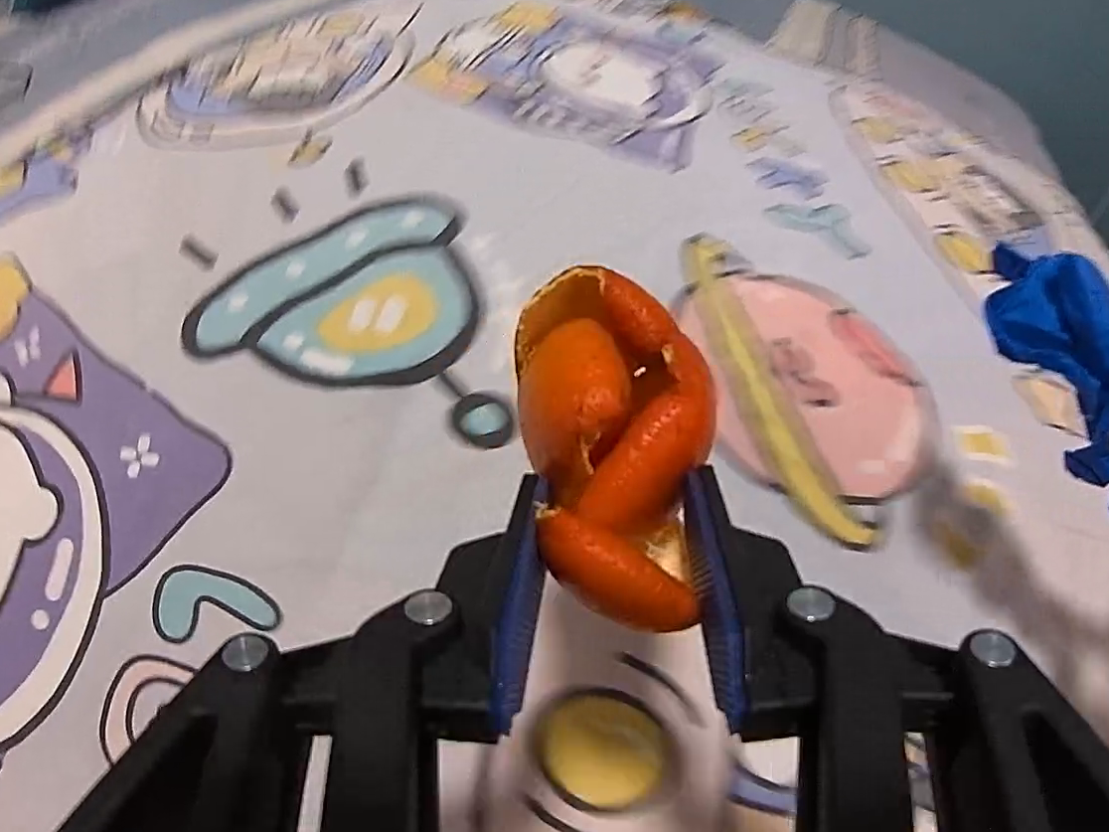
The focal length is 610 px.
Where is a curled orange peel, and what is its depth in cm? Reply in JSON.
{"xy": [616, 389], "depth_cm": 12.3}
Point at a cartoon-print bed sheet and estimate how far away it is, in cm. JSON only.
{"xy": [169, 376], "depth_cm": 22.4}
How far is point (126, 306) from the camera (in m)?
0.24
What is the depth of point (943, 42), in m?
1.23
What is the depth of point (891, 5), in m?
1.24
